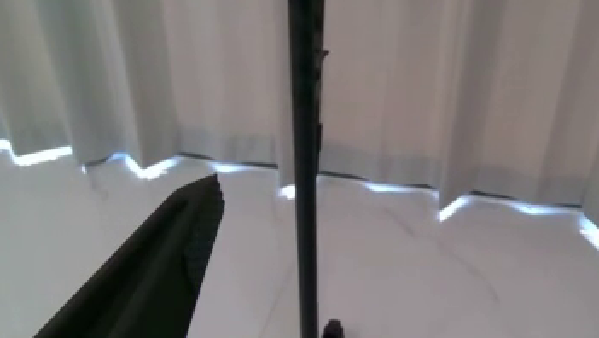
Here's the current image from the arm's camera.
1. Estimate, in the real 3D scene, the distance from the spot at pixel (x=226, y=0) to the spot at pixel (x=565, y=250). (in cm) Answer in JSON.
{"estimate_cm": 97.3}
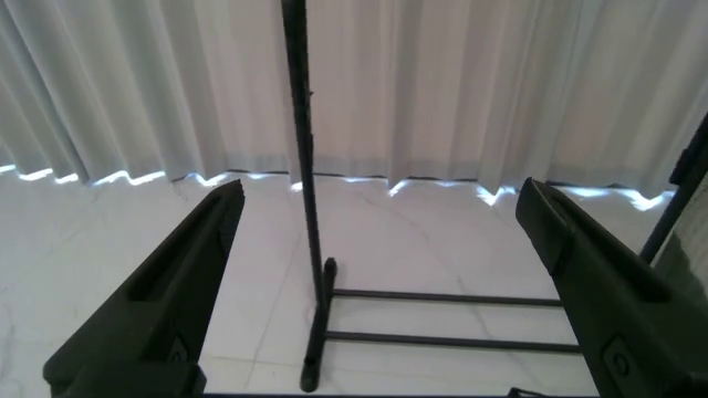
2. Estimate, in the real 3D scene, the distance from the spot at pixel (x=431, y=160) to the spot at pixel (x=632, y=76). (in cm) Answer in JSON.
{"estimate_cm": 72.0}
